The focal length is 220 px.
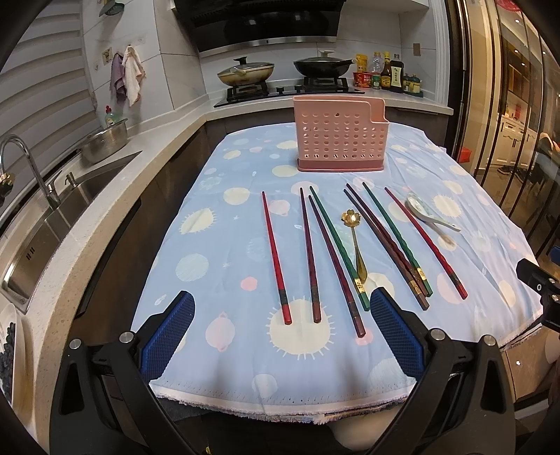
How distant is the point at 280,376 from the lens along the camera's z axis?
0.16 metres

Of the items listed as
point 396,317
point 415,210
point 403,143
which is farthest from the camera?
point 403,143

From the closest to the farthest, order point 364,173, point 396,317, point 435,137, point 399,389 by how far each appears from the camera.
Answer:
point 396,317, point 399,389, point 364,173, point 435,137

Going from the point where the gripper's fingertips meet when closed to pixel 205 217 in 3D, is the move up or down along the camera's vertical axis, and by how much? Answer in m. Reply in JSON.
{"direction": "up", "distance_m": 0.051}

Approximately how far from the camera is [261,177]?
0.42 metres

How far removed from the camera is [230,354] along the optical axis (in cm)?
18.2

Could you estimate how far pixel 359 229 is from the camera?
29.1 cm

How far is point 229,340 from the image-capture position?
0.19m

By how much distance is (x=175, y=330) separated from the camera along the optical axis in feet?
0.27

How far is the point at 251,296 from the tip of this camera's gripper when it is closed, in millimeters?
114

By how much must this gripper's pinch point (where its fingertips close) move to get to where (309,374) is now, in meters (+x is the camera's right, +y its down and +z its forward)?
(0.027, 0.098, 0.031)

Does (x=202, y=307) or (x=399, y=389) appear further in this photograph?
(x=202, y=307)

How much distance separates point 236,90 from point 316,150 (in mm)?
927

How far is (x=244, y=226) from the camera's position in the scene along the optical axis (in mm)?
319

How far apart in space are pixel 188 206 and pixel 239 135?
0.37 metres

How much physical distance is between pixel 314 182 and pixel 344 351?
29.4 cm

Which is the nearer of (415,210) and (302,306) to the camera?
(302,306)

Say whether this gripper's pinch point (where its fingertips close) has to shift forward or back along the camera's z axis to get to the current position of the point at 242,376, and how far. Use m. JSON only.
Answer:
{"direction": "forward", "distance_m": 0.034}

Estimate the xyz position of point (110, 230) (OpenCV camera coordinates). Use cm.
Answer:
(-30.8, 0.5, 30.3)

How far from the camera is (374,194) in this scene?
349mm

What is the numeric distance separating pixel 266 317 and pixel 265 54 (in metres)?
1.50

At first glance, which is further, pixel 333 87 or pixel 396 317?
pixel 333 87

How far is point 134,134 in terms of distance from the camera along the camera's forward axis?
2.723 feet

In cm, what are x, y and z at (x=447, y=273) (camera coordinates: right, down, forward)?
(21.7, 5.9, 21.4)

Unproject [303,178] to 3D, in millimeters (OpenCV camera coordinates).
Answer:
(44, -94, 403)

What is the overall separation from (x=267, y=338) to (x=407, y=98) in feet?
4.03

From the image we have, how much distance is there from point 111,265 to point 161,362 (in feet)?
1.15
